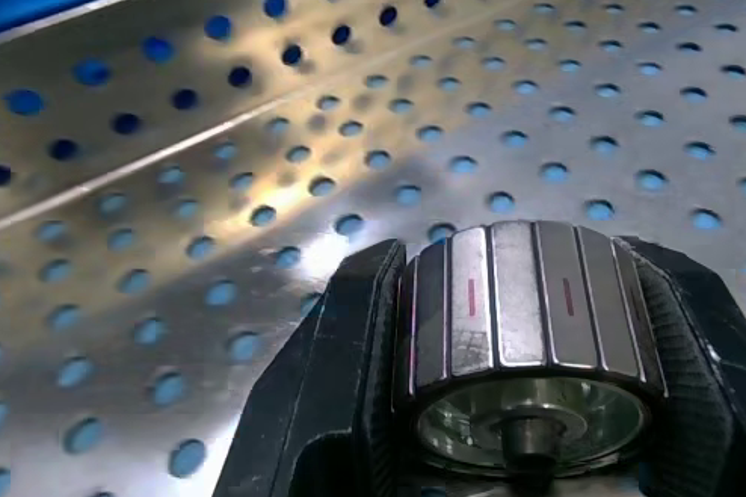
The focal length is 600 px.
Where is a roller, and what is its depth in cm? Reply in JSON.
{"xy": [520, 334], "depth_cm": 7.0}
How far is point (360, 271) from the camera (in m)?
0.083
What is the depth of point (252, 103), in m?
0.160
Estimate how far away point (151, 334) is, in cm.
11.9
